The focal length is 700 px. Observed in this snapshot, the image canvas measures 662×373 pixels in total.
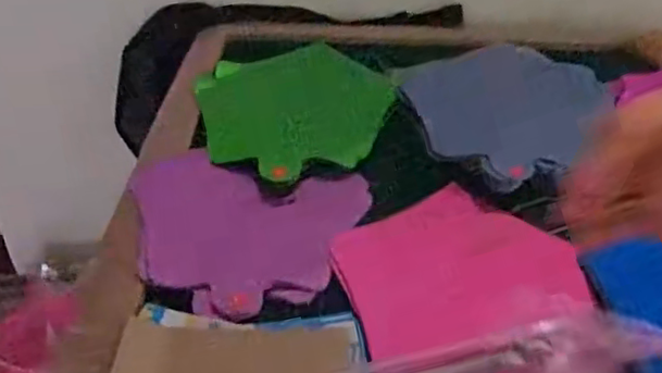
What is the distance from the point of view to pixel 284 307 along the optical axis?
2.011ft

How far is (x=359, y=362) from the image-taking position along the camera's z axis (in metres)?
0.561

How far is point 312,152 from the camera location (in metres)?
0.753

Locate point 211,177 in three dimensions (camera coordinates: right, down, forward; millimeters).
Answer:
(-126, -9, 727)

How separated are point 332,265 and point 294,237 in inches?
1.94

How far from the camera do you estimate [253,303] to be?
24.10 inches

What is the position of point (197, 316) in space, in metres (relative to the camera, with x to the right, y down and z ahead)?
(-0.114, 0.111, 0.592)

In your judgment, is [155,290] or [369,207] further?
[369,207]

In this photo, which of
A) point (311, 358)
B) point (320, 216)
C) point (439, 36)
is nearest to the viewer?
point (311, 358)

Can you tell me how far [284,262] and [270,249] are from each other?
0.065ft

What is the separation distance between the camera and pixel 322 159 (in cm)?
75.0

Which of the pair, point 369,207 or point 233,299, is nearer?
point 233,299

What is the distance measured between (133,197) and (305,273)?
0.204 metres

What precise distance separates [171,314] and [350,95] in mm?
373

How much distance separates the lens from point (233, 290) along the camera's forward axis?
0.620 metres

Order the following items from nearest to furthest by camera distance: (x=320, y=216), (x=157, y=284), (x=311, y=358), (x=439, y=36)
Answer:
(x=311, y=358)
(x=157, y=284)
(x=320, y=216)
(x=439, y=36)

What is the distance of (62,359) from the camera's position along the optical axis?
52.1 centimetres

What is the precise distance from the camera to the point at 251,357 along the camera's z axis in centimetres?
55.3

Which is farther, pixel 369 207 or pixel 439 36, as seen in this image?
pixel 439 36

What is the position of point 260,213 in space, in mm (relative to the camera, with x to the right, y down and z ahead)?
(-70, 27, 687)

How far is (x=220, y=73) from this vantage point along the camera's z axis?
35.13 inches

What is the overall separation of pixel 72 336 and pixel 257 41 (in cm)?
56.7

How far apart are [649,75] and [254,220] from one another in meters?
0.609
